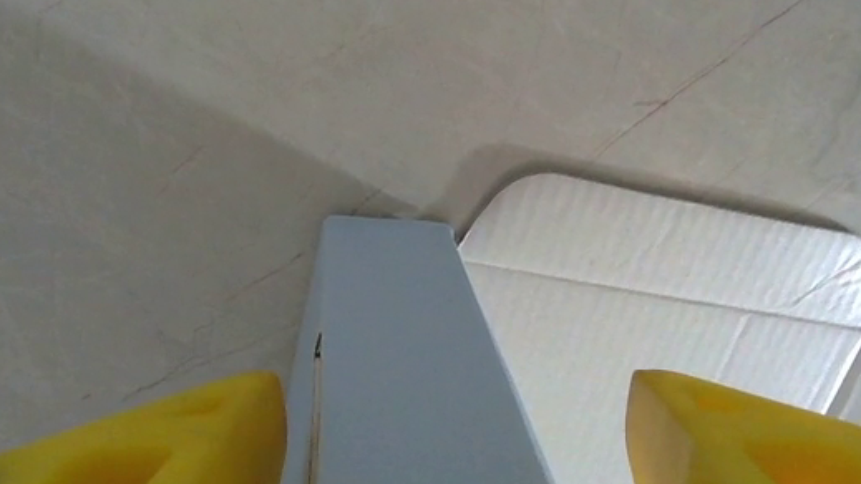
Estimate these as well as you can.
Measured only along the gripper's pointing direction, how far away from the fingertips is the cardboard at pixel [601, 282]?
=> ~73 mm
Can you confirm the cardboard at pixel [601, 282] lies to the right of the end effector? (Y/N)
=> Y
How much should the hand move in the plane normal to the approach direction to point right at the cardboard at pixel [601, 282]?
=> right 40 mm, down 33 mm
